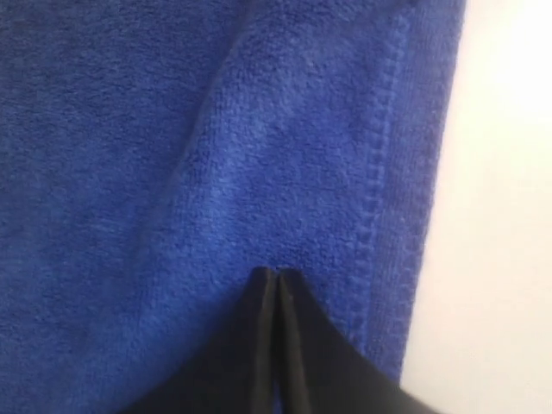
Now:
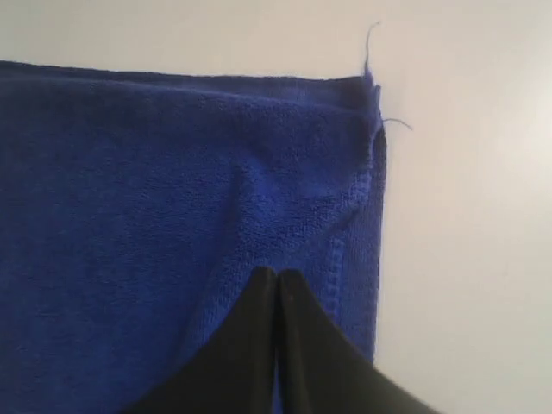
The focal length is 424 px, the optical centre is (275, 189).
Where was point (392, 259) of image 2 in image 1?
[471, 40]
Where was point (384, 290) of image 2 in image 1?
[456, 80]
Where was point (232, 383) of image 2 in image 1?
on the gripper
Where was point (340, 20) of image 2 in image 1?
out of view
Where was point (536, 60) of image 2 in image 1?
out of view
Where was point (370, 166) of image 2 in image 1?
out of view
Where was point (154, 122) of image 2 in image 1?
out of view
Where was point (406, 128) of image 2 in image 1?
out of view
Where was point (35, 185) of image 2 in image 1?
out of view
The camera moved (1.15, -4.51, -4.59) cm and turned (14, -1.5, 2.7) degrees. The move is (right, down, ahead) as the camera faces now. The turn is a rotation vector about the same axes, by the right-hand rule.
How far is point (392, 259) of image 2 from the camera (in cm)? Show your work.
In image 1: (471, 40)
Lens distortion: small
With the camera's turn undone = (471, 40) rotated by (-14, 1.5, -2.7) degrees = (469, 139)
Disparity in y = 139 - 259 = -120 px
Pixels from centre = 139 - 189 = -50 px
Depth = (focal length * move down - pixels from centre * move ahead) / disparity = (424 * (-4.51) - (-50) * (-4.59)) / (-120) = (-1912.24 - 229.5) / (-120) = -2141.74 / (-120) = 17.8 cm
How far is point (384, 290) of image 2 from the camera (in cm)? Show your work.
In image 1: (456, 80)
Lens distortion: small
With the camera's turn undone = (456, 80) rotated by (-14, 1.5, -2.7) degrees = (460, 177)
Disparity in y = 177 - 290 = -113 px
Pixels from centre = 177 - 189 = -12 px
Depth = (focal length * move down - pixels from centre * move ahead) / disparity = (424 * (-4.51) - (-12) * (-4.59)) / (-113) = (-1912.24 - 55.08) / (-113) = -1967.32 / (-113) = 17.4 cm
